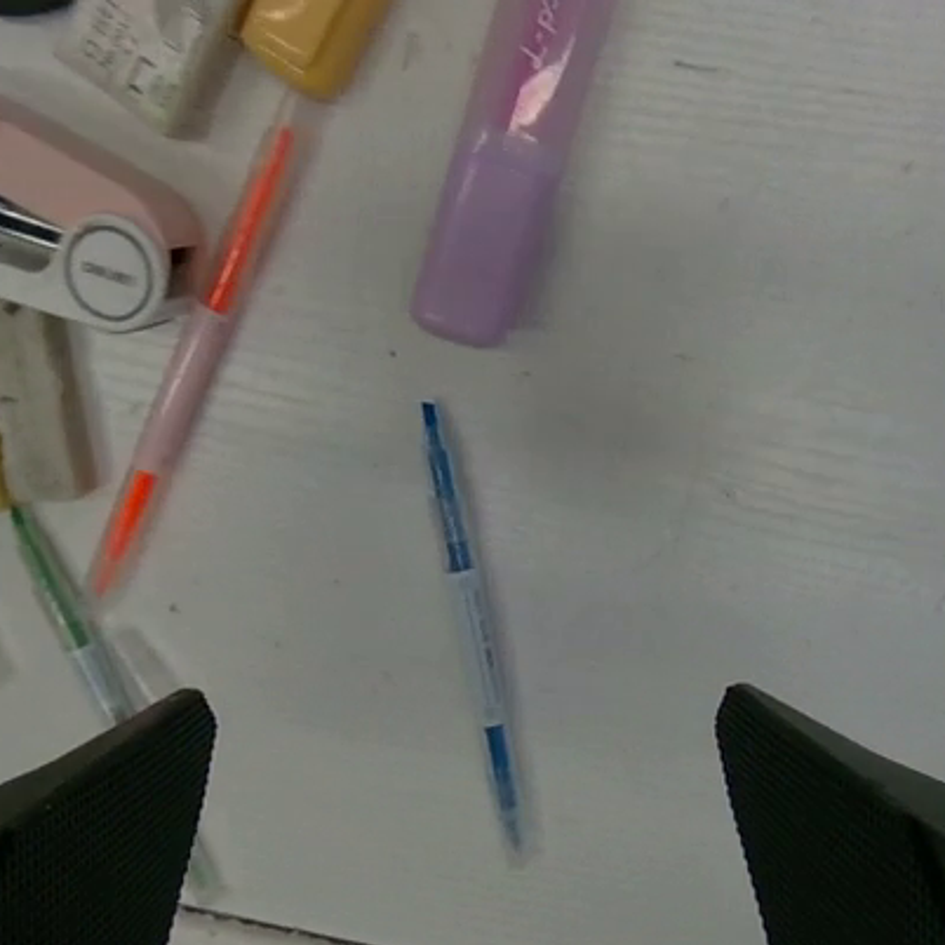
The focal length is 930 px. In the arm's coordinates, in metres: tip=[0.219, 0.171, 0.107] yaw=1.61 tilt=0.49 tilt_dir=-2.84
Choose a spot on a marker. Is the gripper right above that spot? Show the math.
Marker: at (196, 377)
Where the gripper would land: (523, 494)
Offset right in the picture ≈ -0.084 m
Offset up in the picture ≈ 0.029 m
Picture right, in the arm's axes = (cos(yaw), sin(yaw)) = (cos(1.61), sin(1.61)) = (-0.039, 0.999)
Picture up, in the arm's axes = (-sin(yaw), cos(yaw)) = (-0.999, -0.039)
Move = offset right · picture right + offset up · picture up = -0.084 · (-0.039, 0.999) + 0.029 · (-0.999, -0.039) = (-0.026, -0.085) m
Target = tip + move = (0.219, 0.171) + (-0.026, -0.085) = (0.193, 0.086) m
Distance to move = √((-0.026)² + (-0.085)²) = 0.089 m
Lined up (within 0.02 m)? 0.089 ≥ 0.02, so no
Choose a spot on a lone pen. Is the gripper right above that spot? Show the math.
Lone pen: at (473, 617)
Where the gripper would land: (523, 494)
Offset right in the picture ≈ -0.013 m
Offset up in the picture ≈ -0.036 m
Picture right, in the arm's axes = (cos(yaw), sin(yaw)) = (cos(1.61), sin(1.61)) = (-0.039, 0.999)
Picture up, in the arm's axes = (-sin(yaw), cos(yaw)) = (-0.999, -0.039)
Move = offset right · picture right + offset up · picture up = -0.013 · (-0.039, 0.999) + (-0.036) · (-0.999, -0.039) = (0.036, -0.012) m
Target = tip + move = (0.219, 0.171) + (0.036, -0.012) = (0.255, 0.159) m
Distance to move = √(0.036² + (-0.012)²) = 0.038 m
Lined up (within 0.02 m)? 0.038 ≥ 0.02, so no
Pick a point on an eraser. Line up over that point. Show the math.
Eraser: at (31, 424)
Where the gripper would land: (523, 494)
Offset right in the picture ≈ -0.128 m
Offset up in the picture ≈ 0.018 m
Picture right, in the arm's axes = (cos(yaw), sin(yaw)) = (cos(1.61), sin(1.61)) = (-0.039, 0.999)
Picture up, in the arm's axes = (-sin(yaw), cos(yaw)) = (-0.999, -0.039)
Move = offset right · picture right + offset up · picture up = -0.128 · (-0.039, 0.999) + 0.018 · (-0.999, -0.039) = (-0.013, -0.129) m
Target = tip + move = (0.219, 0.171) + (-0.013, -0.129) = (0.206, 0.042) m
Distance to move = √((-0.013)² + (-0.129)²) = 0.130 m
Lined up to begin with (within 0.02 m)? 0.130 ≥ 0.02, so no
